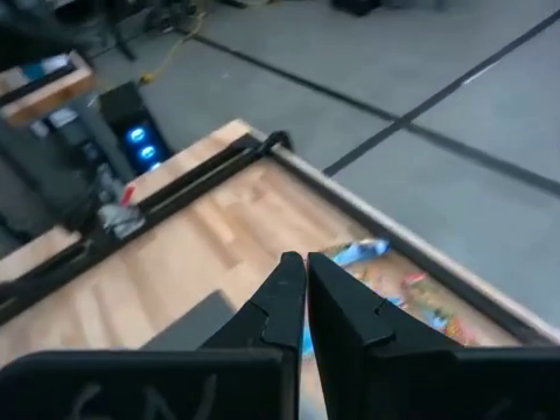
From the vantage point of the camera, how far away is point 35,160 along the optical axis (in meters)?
0.610

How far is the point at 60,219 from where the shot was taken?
0.629m

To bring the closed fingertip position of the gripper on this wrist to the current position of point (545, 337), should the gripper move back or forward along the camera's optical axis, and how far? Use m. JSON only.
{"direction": "forward", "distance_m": 0.322}

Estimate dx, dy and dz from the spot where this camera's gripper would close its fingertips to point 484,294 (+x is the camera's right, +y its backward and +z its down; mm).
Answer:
(250, -373, 89)

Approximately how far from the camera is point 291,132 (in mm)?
2380

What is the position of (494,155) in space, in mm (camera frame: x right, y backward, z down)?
(1033, -1834, -262)

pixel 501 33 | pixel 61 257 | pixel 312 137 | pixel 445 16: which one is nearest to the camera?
pixel 61 257

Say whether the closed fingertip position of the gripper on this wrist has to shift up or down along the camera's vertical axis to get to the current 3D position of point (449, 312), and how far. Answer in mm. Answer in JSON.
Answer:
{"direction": "down", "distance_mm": 107}

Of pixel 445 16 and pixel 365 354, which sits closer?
pixel 365 354

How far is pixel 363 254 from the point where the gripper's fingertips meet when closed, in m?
0.470

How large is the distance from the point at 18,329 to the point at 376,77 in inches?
98.37

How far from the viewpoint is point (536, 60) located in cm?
229.5

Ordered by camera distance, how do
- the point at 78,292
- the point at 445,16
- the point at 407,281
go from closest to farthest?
the point at 407,281, the point at 78,292, the point at 445,16

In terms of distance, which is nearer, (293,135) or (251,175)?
(251,175)

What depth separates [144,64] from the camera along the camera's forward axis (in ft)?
12.472

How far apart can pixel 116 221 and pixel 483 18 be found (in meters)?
3.120

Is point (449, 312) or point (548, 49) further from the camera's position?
point (548, 49)

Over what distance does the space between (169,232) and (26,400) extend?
2.337 ft

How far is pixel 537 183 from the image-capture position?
165.6cm

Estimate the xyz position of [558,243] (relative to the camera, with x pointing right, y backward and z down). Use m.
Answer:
(1.048, -1.431, 0.125)

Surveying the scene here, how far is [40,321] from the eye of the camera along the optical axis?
2.117 feet

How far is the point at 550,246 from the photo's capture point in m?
1.432

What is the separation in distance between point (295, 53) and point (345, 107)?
1032mm

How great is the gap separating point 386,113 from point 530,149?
2.560 feet

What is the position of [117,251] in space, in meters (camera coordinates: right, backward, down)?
(-0.310, -0.720, 0.079)

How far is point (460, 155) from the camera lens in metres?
1.882

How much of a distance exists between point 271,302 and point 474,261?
1588mm
